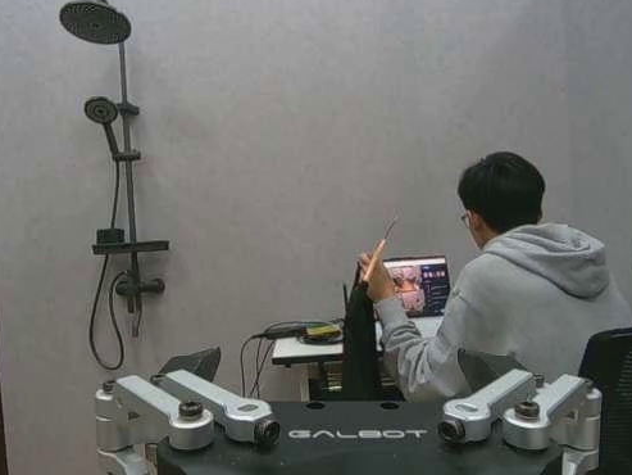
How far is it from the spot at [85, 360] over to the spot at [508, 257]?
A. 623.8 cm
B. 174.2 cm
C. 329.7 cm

B. 174.2 cm

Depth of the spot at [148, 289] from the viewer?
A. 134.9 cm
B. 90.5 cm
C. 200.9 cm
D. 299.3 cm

C. 200.9 cm

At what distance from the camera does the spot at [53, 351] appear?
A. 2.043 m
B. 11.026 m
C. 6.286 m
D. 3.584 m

A. 2.043 m

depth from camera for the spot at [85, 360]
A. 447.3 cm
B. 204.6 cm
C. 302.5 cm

B. 204.6 cm

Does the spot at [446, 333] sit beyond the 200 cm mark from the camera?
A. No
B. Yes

A. No

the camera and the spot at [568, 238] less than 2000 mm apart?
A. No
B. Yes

B. Yes

